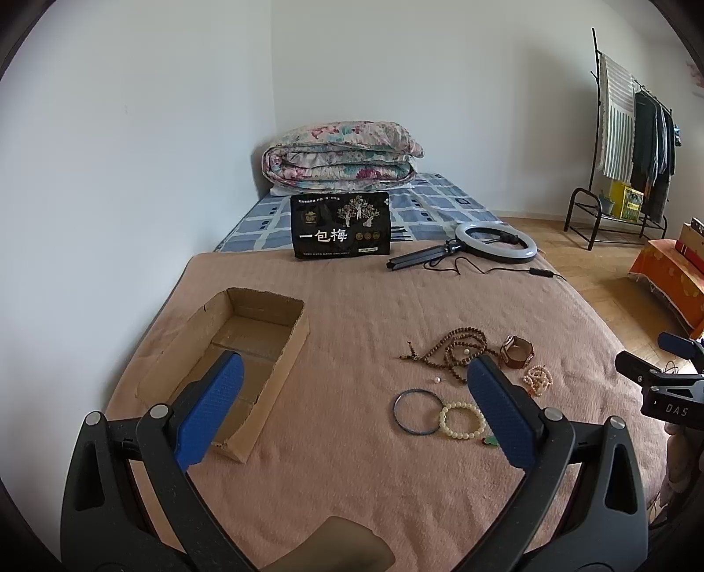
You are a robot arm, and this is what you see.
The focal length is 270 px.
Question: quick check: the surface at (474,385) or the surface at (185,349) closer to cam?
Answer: The surface at (474,385).

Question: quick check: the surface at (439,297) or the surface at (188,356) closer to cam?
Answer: The surface at (188,356).

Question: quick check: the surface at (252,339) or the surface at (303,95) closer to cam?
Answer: The surface at (252,339).

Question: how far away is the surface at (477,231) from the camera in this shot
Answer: 31.1 in.

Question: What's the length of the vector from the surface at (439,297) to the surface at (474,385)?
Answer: 17.1 in.

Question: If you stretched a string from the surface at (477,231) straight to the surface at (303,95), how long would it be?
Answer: 51.3 in.

